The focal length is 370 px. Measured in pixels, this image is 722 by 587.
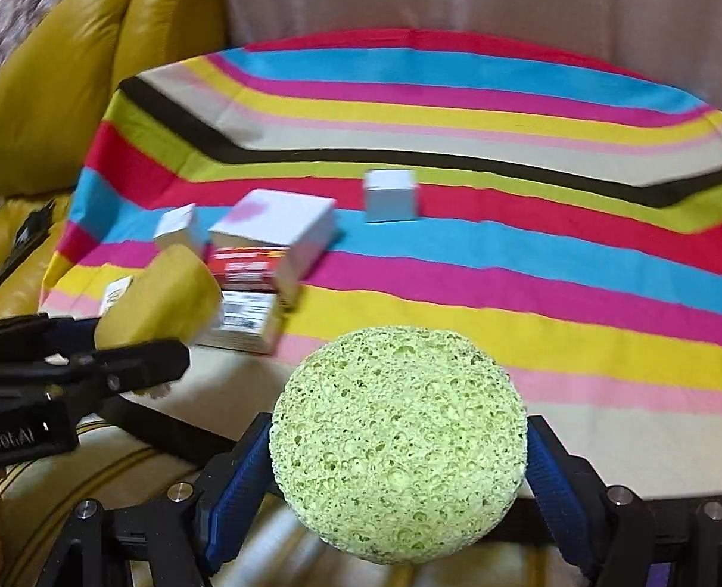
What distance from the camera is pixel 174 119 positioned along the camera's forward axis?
1.364ft

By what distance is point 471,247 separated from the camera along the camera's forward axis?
0.29 meters

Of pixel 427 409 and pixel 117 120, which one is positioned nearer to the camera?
pixel 427 409

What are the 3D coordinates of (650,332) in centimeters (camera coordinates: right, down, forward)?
(21.5, 2.6, 21.1)

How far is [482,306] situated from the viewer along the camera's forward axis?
0.24 m

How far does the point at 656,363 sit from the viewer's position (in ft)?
0.63

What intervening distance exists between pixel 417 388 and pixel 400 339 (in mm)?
20

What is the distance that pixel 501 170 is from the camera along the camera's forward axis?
391 millimetres

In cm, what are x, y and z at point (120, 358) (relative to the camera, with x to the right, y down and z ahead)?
(-9.1, 2.2, 11.6)

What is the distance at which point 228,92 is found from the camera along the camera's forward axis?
49.2cm

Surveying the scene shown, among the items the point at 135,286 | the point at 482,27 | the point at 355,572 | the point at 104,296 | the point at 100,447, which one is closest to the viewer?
the point at 355,572

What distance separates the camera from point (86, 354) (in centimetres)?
10.6

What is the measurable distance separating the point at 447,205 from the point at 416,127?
0.663ft

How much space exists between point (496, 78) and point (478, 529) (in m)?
0.58

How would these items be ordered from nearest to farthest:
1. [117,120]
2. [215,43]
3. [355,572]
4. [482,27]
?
[355,572], [117,120], [482,27], [215,43]

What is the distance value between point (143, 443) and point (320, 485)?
0.18m

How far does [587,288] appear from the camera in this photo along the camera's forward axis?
248 mm

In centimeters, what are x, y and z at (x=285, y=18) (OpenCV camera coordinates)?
(-14.4, -48.1, 50.4)

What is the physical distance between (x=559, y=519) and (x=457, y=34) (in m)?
0.61

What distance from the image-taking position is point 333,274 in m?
0.28

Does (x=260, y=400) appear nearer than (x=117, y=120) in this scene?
Yes

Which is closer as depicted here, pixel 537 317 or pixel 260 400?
pixel 260 400
